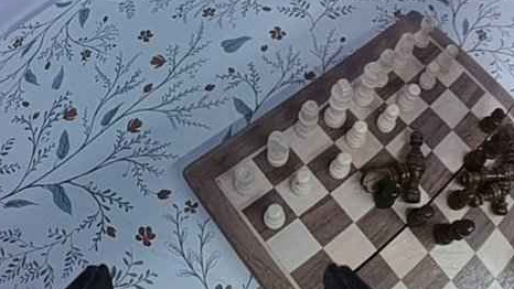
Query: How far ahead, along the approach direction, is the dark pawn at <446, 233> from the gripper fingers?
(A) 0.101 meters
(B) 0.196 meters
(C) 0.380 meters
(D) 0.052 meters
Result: A
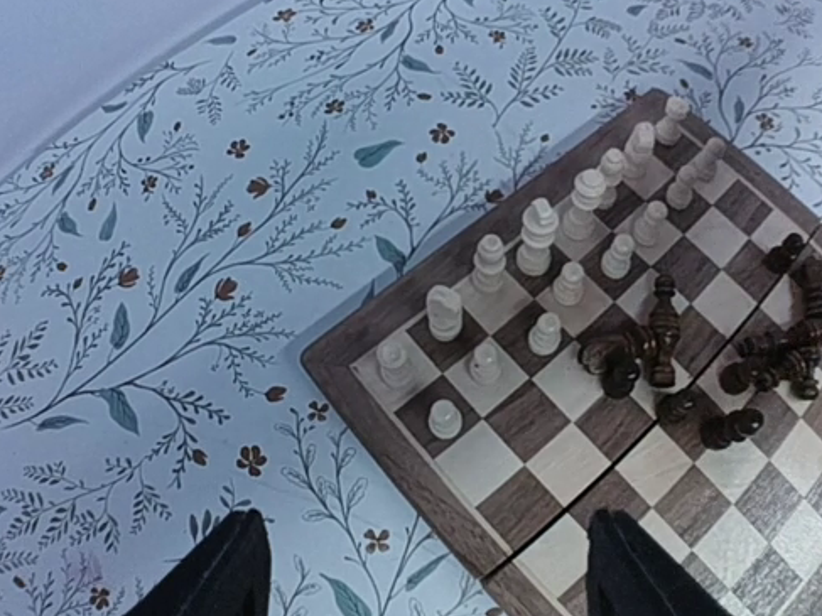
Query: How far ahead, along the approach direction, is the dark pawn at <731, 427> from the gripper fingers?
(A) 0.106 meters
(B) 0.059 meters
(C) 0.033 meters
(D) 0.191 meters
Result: A
